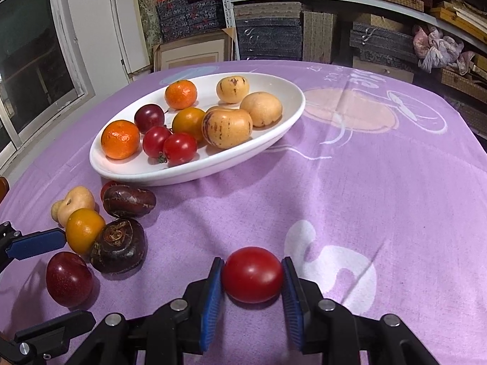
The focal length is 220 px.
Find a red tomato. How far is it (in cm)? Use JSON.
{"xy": [252, 274], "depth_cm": 10.3}
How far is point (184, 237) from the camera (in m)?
0.151
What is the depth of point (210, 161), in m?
0.147
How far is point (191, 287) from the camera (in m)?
0.094
